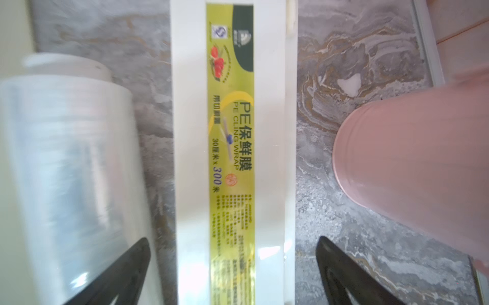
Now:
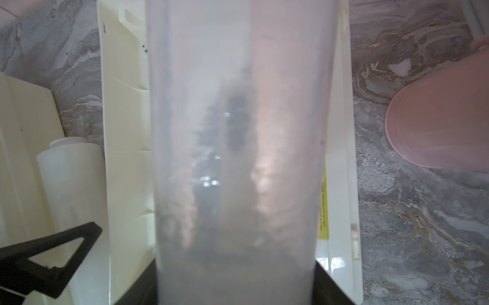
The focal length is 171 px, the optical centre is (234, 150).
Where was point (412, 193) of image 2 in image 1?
[358, 240]
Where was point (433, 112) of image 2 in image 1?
[400, 171]
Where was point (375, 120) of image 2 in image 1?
[322, 152]
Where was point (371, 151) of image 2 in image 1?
[318, 193]
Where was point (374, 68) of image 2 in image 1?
[322, 82]
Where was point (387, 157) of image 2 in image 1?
[335, 199]
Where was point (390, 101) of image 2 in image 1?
[338, 127]
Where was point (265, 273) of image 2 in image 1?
moved
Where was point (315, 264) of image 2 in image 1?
moved
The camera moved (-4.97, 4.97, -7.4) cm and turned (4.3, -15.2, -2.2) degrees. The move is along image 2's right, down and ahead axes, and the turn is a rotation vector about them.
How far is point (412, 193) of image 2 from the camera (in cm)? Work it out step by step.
Match in image 1: (358, 240)
Lens distortion: small, but non-square pixels can throw off triangulation
Depth ≈ 19.3 cm
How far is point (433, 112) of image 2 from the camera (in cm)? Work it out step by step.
Match in image 1: (400, 171)
Lens distortion: small
Without the rotation = (400, 171) rotated by (-4.3, 15.2, 2.2) degrees = (526, 206)
Shift in y = 206 - 112 = 94 px
Pixels from centre = 206 - 150 = 56 px
Depth = (focal length * move down - pixels from centre * move ahead) / shift = (171 * 4.97 - 56 * (-7.4)) / 94 = (849.87 - (-414.4)) / 94 = 1264.27 / 94 = 13.4 cm
